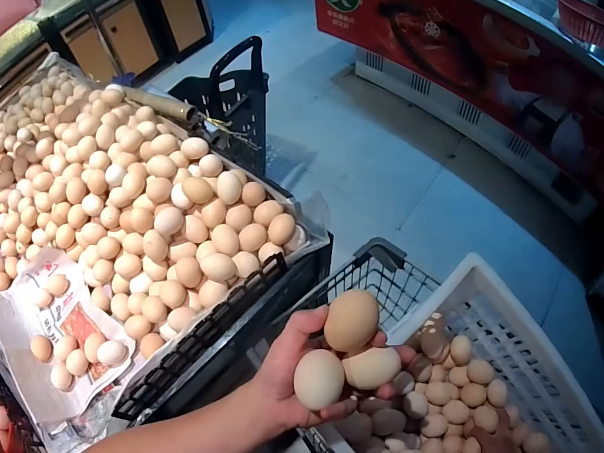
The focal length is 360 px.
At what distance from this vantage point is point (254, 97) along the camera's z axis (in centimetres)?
116.2

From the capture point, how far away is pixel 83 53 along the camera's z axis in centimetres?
154.8

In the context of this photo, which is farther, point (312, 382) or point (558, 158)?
point (558, 158)

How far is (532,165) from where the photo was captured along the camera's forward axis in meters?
1.489

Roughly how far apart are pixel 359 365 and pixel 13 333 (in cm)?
66.2

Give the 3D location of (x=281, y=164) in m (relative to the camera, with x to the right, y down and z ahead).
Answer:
(-0.094, -0.292, 1.695)

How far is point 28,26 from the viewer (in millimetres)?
1317

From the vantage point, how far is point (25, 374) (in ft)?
1.537

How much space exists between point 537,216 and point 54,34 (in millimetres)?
2640

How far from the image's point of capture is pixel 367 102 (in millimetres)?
1866

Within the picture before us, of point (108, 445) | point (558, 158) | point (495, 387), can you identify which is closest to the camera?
point (108, 445)

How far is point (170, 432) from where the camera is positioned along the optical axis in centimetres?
26.6

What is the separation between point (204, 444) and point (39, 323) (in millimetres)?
548

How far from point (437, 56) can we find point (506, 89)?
33.5 centimetres

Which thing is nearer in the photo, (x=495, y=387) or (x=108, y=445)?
(x=108, y=445)

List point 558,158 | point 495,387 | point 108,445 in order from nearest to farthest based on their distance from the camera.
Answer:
point 108,445 < point 495,387 < point 558,158

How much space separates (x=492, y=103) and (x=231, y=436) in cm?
161.5

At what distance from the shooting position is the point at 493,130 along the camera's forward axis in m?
1.511

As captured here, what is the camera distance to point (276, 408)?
0.284m

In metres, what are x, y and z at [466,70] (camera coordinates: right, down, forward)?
(0.731, -0.682, 1.354)

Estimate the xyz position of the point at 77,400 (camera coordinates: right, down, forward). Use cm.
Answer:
(-39.3, 30.8, 49.8)

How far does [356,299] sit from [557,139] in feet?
4.858

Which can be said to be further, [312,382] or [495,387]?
[495,387]
